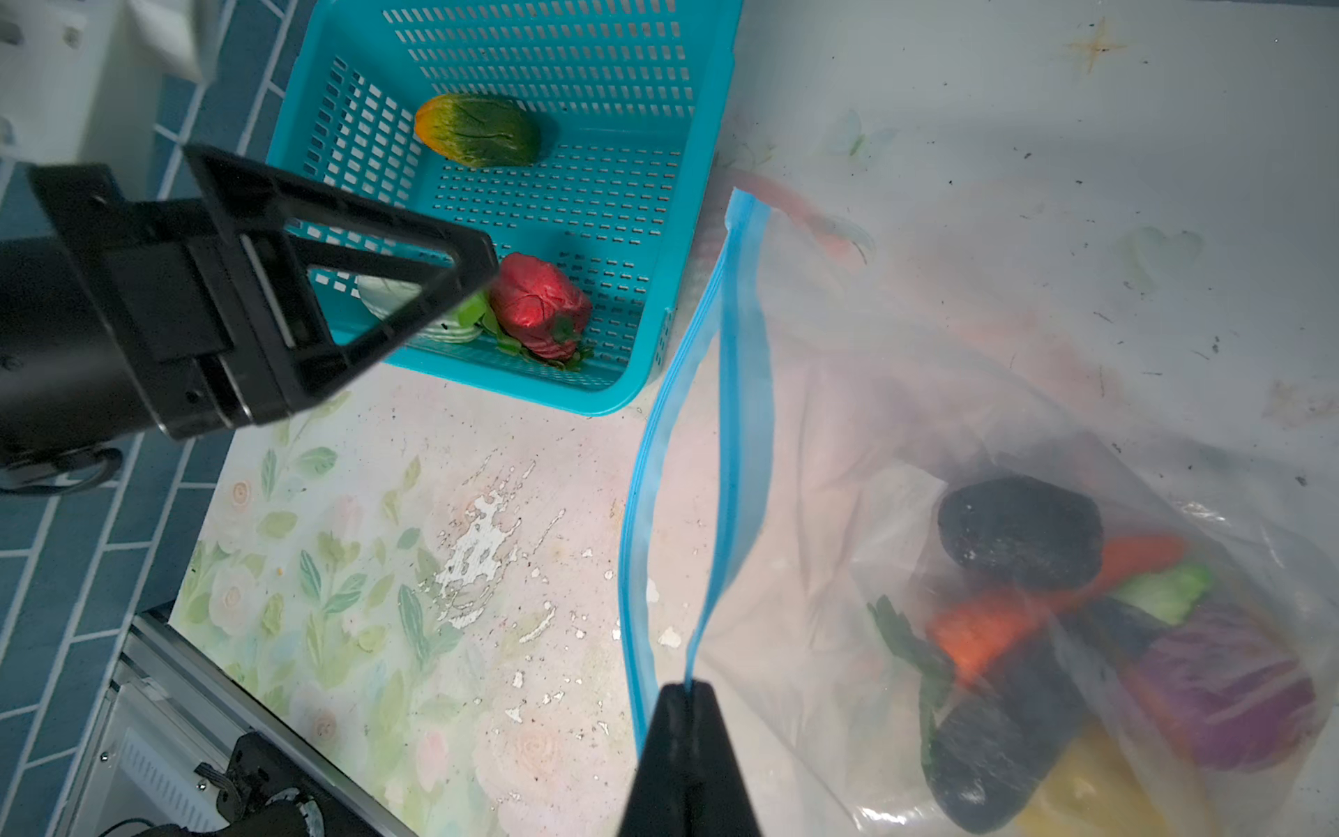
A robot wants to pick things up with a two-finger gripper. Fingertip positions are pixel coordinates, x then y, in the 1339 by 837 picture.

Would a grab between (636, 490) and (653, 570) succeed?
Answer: No

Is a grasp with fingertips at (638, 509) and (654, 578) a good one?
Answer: No

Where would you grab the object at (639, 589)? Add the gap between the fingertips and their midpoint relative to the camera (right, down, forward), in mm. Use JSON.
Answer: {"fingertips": [[618, 516], [670, 522]], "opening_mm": 41, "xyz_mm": [-27, 56, 348]}

